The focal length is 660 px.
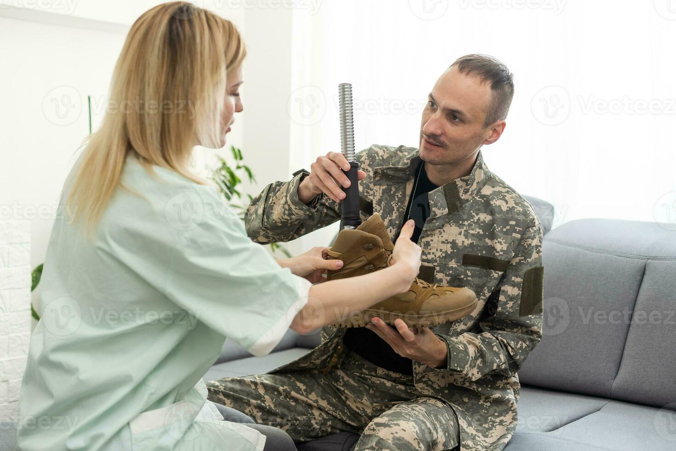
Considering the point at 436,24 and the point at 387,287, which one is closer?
the point at 387,287

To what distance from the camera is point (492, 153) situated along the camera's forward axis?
2.62 metres

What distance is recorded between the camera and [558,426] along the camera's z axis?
1658mm

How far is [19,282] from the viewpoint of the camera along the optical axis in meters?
2.44

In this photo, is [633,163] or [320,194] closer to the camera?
[320,194]

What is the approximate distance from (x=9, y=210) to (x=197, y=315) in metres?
2.11

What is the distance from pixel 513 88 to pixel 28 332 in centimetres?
195

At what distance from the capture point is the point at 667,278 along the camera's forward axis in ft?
5.95

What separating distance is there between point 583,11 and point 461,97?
43.1 inches

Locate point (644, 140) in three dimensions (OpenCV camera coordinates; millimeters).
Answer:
(1057, -294, 2270)

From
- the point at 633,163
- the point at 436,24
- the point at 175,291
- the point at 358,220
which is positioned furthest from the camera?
the point at 436,24

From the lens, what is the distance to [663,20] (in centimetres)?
218

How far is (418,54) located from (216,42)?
75.4 inches

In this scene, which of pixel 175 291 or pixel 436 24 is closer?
pixel 175 291

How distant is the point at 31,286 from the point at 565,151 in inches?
84.5

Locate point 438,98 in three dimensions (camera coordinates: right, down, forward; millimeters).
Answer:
(241, -306, 1590)

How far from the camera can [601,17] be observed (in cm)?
233

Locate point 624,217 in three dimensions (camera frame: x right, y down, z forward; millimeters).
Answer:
(1013, -28, 2332)

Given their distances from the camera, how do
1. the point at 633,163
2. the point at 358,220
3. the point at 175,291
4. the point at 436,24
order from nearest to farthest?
the point at 175,291 < the point at 358,220 < the point at 633,163 < the point at 436,24

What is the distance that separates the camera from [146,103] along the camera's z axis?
1011 mm

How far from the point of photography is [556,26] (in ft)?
7.99

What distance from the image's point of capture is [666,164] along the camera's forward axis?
2.22 m

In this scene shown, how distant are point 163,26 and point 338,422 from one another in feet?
3.33
